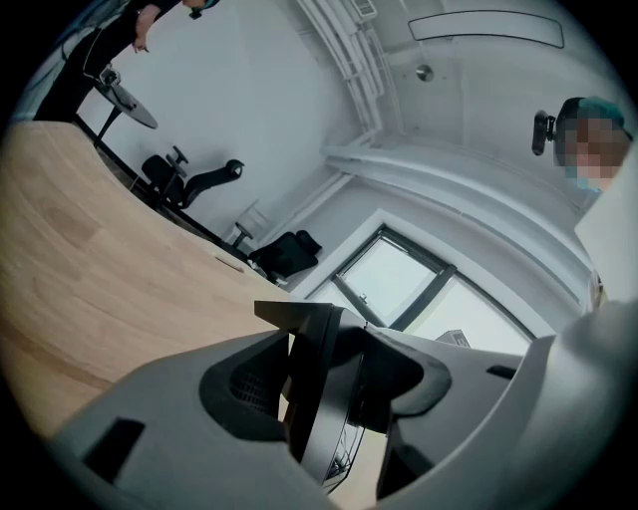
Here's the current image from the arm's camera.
1. Depth estimate for point (x=230, y=186), please.
1.59 m
2. Checking: how far is point (x=452, y=248) from my camera right now?
1.06 m
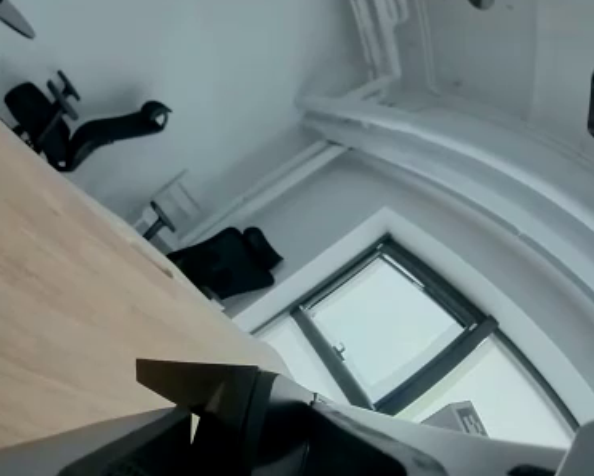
3. Depth estimate for point (x=173, y=87), please.
1.54 m
4. Checking: how far is point (x=213, y=220) from my camera right now?
1.86 m
